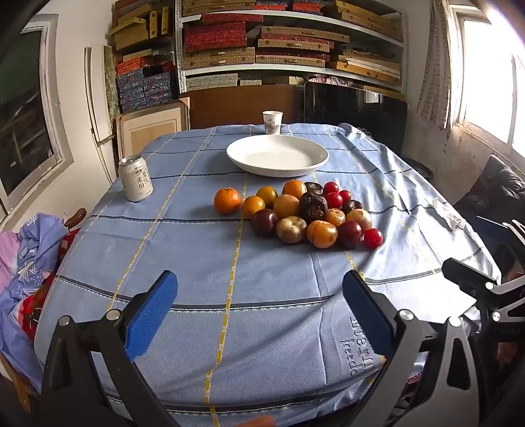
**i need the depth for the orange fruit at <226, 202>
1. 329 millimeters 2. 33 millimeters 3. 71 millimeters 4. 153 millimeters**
1.

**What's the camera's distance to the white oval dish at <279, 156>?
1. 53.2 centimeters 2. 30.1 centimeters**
1.

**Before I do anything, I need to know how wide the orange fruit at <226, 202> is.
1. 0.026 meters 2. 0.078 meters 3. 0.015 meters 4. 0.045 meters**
4.

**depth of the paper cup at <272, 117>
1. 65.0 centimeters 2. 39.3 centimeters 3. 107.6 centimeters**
1.

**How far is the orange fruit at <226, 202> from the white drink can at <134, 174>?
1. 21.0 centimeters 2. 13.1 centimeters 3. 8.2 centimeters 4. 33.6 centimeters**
1.

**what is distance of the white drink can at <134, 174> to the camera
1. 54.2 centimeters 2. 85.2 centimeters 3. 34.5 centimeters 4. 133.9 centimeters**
3.

